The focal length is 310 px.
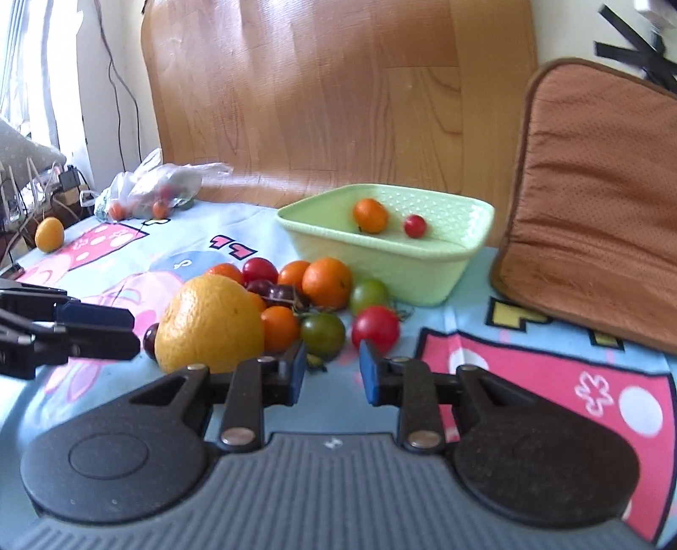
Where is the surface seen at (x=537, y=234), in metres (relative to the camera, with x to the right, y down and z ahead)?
(0.227, -0.042, 0.294)

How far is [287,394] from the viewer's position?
0.10 metres

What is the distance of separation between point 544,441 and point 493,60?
35.1 centimetres

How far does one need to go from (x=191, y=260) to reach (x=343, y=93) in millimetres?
278

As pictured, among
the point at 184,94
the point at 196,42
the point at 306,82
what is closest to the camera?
the point at 306,82

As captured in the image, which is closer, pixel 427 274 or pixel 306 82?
pixel 427 274

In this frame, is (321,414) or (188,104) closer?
(321,414)

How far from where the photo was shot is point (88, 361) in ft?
0.60

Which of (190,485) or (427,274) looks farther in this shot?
(427,274)

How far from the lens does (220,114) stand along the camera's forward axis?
19.63 inches

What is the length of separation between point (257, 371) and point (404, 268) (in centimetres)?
14.3

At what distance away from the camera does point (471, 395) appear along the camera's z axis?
0.07 metres

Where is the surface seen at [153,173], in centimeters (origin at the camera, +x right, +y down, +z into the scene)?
(-31.0, -17.2, 46.7)

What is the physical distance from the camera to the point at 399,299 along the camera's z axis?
0.750 feet

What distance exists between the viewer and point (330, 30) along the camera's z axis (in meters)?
0.31

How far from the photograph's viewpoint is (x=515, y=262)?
26.8cm

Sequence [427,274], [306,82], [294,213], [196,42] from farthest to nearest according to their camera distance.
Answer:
[196,42], [306,82], [294,213], [427,274]

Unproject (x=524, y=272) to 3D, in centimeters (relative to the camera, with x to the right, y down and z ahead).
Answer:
(17.4, 0.0, 24.6)

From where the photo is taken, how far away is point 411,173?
38.1 centimetres

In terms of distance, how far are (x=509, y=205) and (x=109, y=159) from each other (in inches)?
35.28

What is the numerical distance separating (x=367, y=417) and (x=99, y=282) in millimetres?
323

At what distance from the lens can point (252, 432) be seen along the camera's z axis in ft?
0.19

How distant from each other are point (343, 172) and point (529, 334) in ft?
1.09
